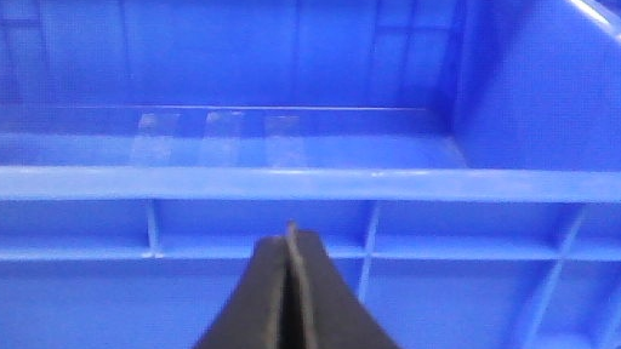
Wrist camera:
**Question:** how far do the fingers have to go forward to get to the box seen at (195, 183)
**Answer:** about 0.059 m

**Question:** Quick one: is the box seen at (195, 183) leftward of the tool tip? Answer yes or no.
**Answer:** yes

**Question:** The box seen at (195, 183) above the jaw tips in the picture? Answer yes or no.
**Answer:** yes

